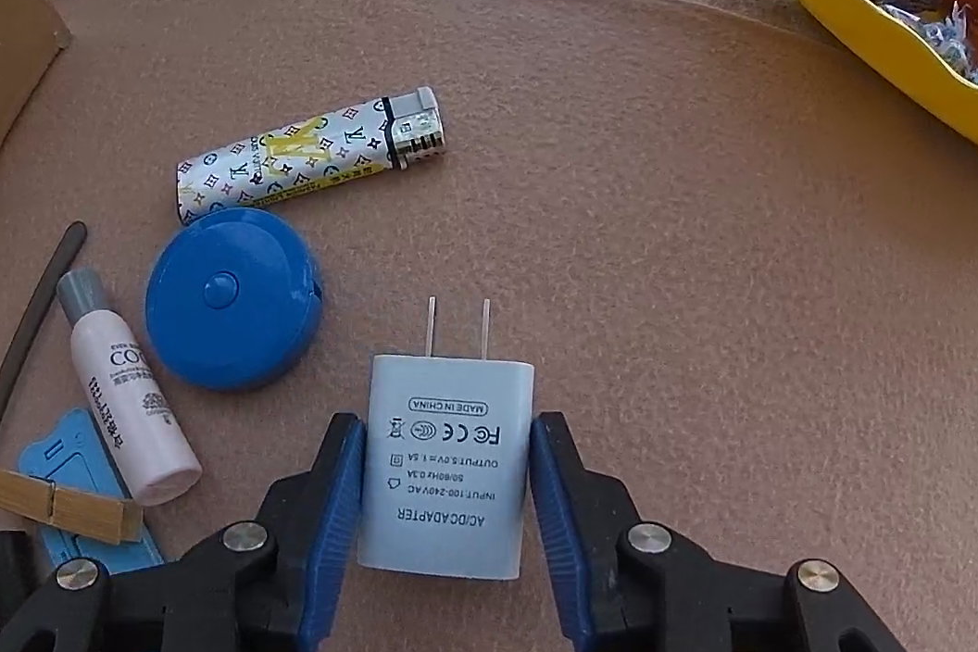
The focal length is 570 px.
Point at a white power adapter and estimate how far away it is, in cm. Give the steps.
Location: (445, 460)
Opposite edges: (367, 434), (527, 448)
Apparent span = √((527 - 367)² + (448 - 434)²) = 161 px
Actual span ≈ 3.2 cm
Depth = focal length · actual span / apparent span = 570 · 3.2 / 161 = 11.3 cm
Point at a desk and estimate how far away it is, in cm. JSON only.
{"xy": [721, 287], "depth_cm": 14.4}
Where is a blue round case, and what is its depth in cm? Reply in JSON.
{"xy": [232, 298], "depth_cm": 13.7}
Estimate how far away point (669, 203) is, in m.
0.15
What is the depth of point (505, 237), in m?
0.15
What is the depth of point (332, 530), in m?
0.08
